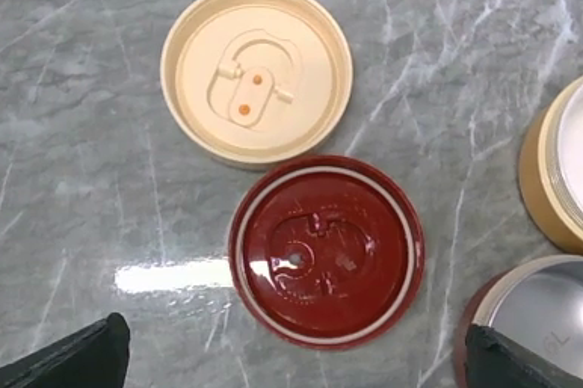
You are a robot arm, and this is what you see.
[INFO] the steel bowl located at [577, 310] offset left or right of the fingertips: Right by 16.4 centimetres
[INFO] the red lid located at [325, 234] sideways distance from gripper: Right by 0.8 centimetres
